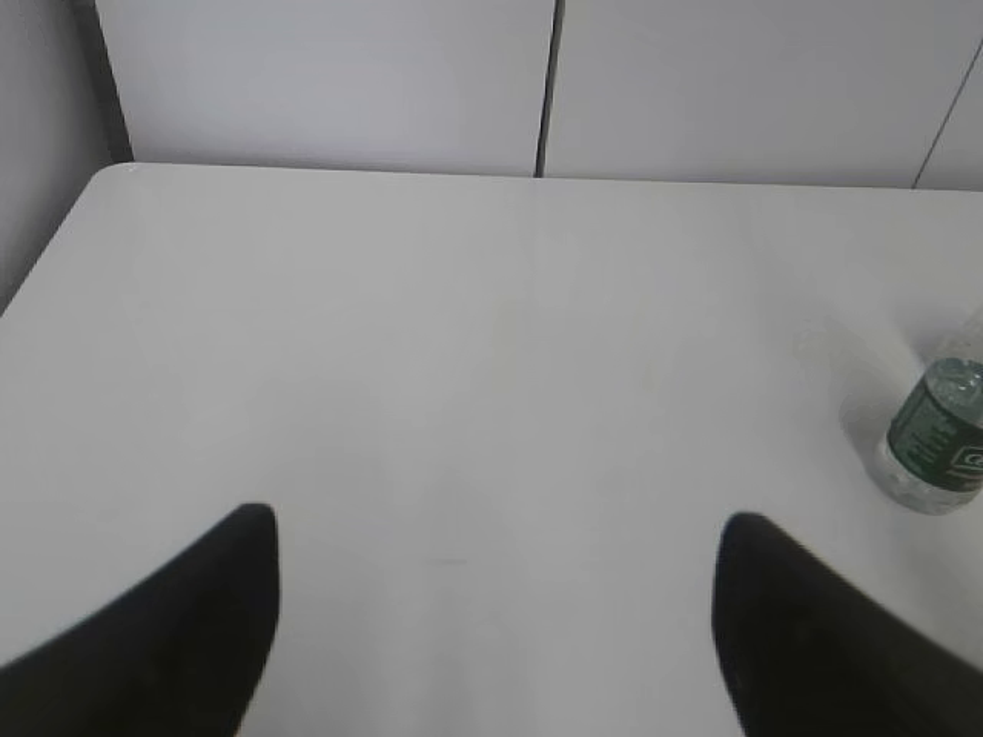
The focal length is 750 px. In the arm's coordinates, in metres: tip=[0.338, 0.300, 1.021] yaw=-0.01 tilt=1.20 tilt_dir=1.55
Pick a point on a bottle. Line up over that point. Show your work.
Bottle: pixel (937, 435)
Where the gripper would land: below the image
Error right in the image ~ 0.250 m
Error up in the image ~ 0.215 m
Image right, in the arm's axes = (cos(yaw), sin(yaw)) = (cos(-0.01), sin(-0.01)) = (1.000, -0.010)
Image up, in the arm's axes = (-sin(yaw), cos(yaw)) = (0.010, 1.000)
Move = error right * image right + error up * image up = 0.250 * (1.000, -0.010) + 0.215 * (0.010, 1.000) = (0.252, 0.212) m
Goal = tip + move = (0.338, 0.300) + (0.252, 0.212) = (0.590, 0.512) m
Distance to move = sqrt(0.252**2 + 0.212**2) = 0.329 m
Already lined up (within 0.02 m)? 0.329 >= 0.02, so no
